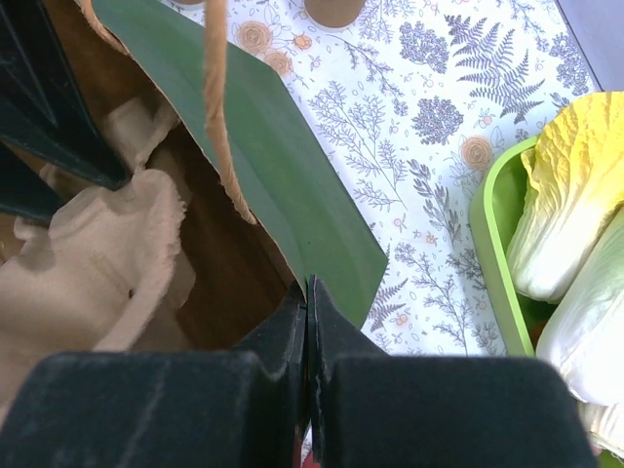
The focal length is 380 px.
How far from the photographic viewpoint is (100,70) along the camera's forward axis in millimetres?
211

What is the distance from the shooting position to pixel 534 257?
0.369 m

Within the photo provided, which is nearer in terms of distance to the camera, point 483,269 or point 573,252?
point 573,252

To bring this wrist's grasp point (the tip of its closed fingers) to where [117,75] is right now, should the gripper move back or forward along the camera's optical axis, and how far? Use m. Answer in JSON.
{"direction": "forward", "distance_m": 0.070}

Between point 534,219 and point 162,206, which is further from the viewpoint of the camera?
point 534,219

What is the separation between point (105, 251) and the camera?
0.161 meters

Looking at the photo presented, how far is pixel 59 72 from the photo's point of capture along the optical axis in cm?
15.4

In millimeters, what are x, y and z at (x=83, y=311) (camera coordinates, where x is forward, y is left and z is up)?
(167, 101, -32)

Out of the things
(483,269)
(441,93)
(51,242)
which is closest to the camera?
(51,242)

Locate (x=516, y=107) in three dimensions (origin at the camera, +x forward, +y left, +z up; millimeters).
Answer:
(456, -245, 157)

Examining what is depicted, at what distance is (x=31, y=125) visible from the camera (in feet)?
0.426

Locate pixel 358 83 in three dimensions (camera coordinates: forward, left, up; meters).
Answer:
(0.440, -0.053, 0.178)

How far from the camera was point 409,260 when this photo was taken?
429 mm

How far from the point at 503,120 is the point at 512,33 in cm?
11.2

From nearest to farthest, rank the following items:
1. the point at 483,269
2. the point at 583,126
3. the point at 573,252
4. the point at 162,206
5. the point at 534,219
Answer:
the point at 162,206, the point at 583,126, the point at 573,252, the point at 534,219, the point at 483,269

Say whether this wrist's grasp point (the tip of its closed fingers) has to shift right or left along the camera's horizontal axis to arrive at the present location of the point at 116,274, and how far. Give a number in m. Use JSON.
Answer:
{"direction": "left", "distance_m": 0.083}

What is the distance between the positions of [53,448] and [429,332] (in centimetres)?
43.2

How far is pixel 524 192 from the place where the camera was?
0.440 m

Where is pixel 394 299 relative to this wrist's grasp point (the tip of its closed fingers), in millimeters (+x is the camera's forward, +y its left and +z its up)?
(275, -92, -49)

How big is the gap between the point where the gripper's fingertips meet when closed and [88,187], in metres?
0.111

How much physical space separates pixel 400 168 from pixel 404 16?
7.31 inches

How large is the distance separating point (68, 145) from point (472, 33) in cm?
47.5

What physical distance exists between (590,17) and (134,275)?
588mm

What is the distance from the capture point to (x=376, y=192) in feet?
1.416

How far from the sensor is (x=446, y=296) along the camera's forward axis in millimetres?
429

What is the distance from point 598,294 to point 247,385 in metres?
0.373

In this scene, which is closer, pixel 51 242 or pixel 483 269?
pixel 51 242
